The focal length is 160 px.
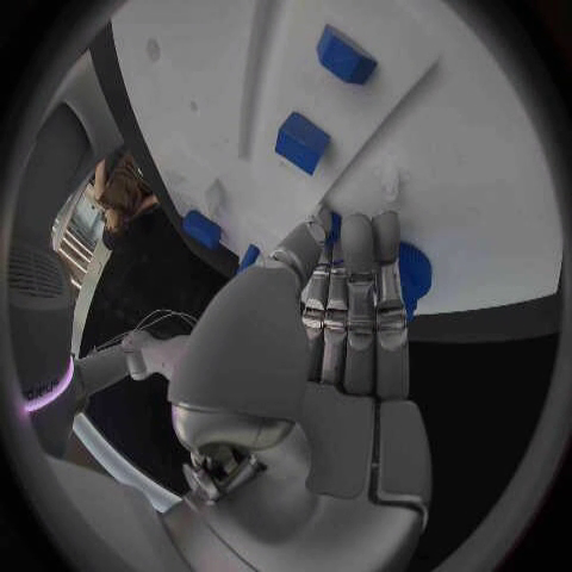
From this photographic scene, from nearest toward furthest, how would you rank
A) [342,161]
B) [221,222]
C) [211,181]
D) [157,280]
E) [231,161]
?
[342,161] < [231,161] < [211,181] < [221,222] < [157,280]

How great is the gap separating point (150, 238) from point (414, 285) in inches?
70.99

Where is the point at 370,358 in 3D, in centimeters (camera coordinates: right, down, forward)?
(4.5, 3.2, 7.8)

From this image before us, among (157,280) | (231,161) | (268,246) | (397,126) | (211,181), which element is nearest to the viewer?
(397,126)

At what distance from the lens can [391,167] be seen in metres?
0.068

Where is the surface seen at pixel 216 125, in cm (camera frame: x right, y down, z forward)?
(-5.2, -9.2, 8.7)

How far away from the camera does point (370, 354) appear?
0.079 metres

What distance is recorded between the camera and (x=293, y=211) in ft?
0.446

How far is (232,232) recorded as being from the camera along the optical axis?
24.2cm

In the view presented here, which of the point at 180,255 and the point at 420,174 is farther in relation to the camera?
the point at 180,255

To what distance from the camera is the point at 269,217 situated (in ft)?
0.534

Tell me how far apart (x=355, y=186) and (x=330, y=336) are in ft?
0.256

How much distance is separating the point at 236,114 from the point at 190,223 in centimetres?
19.5

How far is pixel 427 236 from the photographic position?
0.277 ft

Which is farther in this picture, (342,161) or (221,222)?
(221,222)

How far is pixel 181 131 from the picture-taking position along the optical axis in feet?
0.332

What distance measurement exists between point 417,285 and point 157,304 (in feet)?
5.392

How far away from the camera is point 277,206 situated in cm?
14.3

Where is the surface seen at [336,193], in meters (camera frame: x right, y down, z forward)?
(0.034, -0.052, 0.104)

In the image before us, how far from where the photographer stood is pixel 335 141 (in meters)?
0.068

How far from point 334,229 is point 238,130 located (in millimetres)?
90

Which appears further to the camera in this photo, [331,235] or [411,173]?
[331,235]
